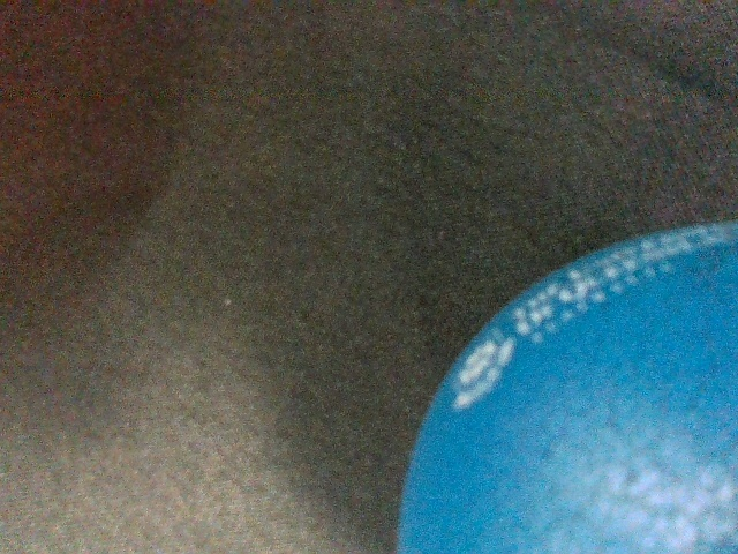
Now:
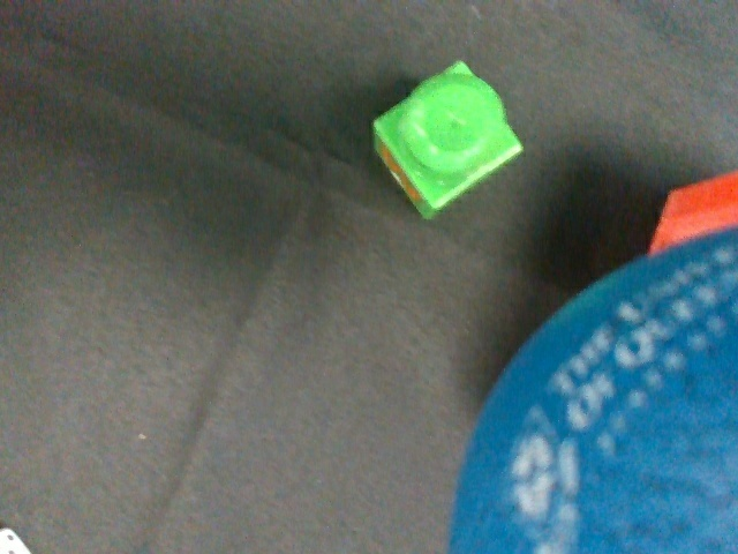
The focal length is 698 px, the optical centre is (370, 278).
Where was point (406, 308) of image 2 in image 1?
out of view
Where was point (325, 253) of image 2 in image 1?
out of view
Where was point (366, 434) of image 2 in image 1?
out of view
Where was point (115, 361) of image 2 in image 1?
out of view
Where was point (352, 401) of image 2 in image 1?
out of view
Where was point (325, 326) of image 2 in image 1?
out of view
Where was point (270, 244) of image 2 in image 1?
out of view
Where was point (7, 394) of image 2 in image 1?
out of view
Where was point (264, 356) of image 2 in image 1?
out of view
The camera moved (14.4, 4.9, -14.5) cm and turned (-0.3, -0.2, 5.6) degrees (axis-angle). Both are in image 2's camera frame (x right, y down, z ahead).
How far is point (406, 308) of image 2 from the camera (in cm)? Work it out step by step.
Match in image 1: out of view, so can't triangulate
Depth: about 23.9 cm
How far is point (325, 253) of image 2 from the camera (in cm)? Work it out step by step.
Match in image 1: out of view, so can't triangulate
Depth: about 23.9 cm
